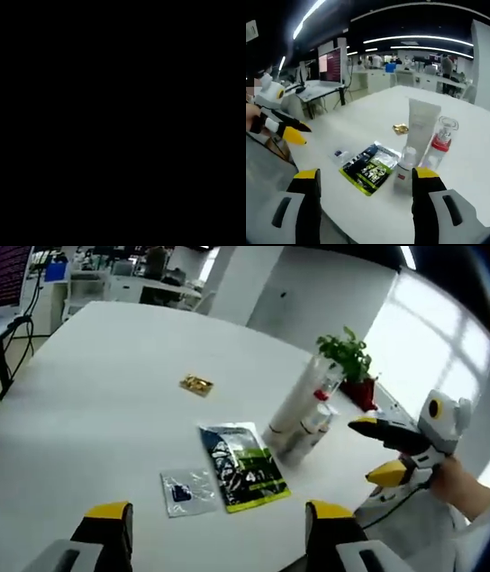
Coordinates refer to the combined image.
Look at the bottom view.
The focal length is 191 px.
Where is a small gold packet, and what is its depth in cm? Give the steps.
Location: (195, 385)
Edge pixels: (183, 380), (210, 390)
Span in pixels = sqrt((210 - 183)^2 + (390 - 380)^2) = 29 px
Actual span ≈ 6.4 cm
Distance = focal length * actual span / span in pixels = 191 * 6.4 / 29 = 42.2 cm
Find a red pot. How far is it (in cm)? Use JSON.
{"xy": [360, 392], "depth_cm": 88.8}
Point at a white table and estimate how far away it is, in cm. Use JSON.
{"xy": [98, 391], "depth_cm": 29.4}
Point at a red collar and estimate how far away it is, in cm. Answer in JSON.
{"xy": [321, 396], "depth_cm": 30.0}
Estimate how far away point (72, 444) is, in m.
0.203
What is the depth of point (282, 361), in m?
0.851
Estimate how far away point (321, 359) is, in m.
0.251
